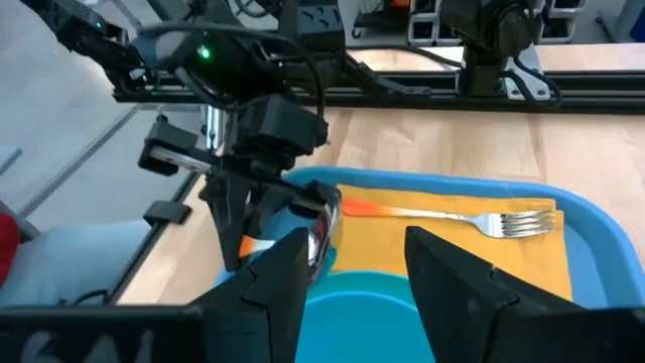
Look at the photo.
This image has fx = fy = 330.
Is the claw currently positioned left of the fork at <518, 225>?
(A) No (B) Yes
(B) Yes
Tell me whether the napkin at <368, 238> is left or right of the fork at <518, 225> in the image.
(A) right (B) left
(B) left
